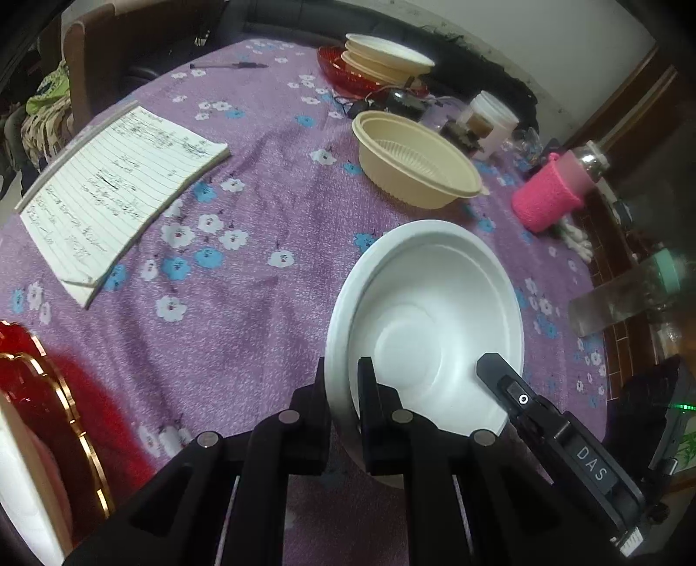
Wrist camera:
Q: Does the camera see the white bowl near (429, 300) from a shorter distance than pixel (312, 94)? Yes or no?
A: yes
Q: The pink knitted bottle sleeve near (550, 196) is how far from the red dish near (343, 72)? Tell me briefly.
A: ~0.342m
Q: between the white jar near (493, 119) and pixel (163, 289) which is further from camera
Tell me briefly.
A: That would be the white jar near (493, 119).
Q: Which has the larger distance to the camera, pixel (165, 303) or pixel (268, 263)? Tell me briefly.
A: Farther: pixel (268, 263)
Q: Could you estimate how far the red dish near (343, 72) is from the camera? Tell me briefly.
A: The red dish near (343, 72) sits about 0.283m away.
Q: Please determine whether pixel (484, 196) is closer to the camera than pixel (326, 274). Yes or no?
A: no
